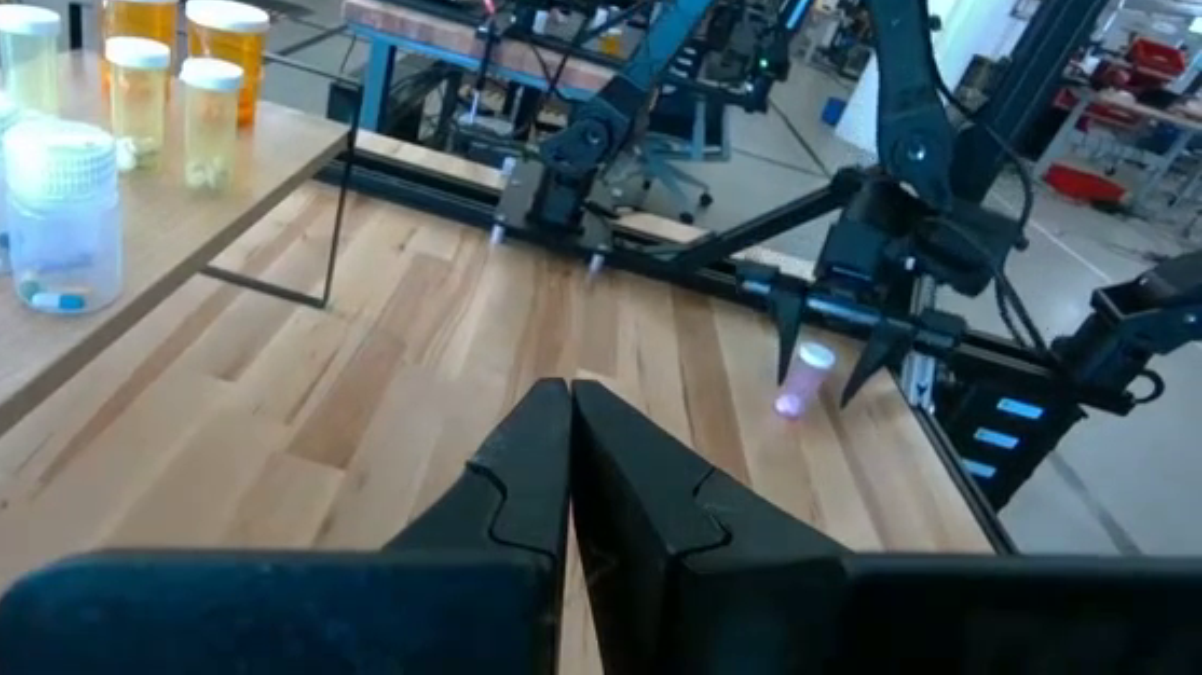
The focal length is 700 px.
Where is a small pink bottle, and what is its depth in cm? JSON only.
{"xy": [816, 359], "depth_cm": 55.4}
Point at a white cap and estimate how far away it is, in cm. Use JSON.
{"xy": [225, 16], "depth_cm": 39.2}
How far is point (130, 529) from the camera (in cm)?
34.2
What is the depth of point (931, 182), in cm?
56.6
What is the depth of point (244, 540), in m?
0.353
